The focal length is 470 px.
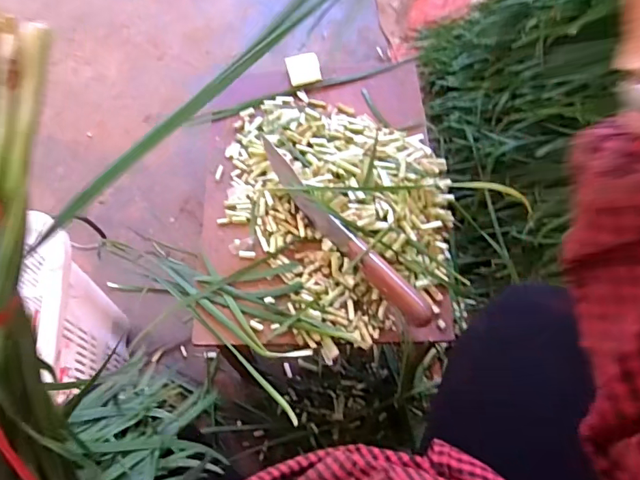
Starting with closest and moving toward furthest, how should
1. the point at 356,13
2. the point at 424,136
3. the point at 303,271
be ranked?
1. the point at 303,271
2. the point at 424,136
3. the point at 356,13

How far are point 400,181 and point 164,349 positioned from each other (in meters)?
0.558

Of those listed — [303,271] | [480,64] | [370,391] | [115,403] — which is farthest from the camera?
[480,64]

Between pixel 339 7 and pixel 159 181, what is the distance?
72.8 centimetres

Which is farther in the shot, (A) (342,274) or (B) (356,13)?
(B) (356,13)

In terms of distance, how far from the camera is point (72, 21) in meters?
1.332

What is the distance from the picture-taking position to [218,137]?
717 mm

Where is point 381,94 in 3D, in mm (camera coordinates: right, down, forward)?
(96, -234, 748)

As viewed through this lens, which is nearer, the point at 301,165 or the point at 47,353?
the point at 47,353

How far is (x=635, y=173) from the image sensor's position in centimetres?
21.7

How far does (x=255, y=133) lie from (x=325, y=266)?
23.9 cm

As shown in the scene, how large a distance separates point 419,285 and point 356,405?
13.05 inches

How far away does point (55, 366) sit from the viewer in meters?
0.525

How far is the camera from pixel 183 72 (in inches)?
49.39

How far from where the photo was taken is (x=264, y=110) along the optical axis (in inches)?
28.50

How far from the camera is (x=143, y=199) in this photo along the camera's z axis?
3.495 feet

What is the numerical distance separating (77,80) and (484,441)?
1.249m

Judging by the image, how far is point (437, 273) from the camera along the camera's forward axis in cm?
61.0

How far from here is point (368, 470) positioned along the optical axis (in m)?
0.445

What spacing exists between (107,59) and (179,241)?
657mm

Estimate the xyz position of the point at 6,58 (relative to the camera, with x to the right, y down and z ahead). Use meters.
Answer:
(-0.137, -0.079, 0.185)

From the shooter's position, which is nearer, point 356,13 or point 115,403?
point 115,403

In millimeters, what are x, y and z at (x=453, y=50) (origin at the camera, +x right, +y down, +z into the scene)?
(290, -418, 1039)
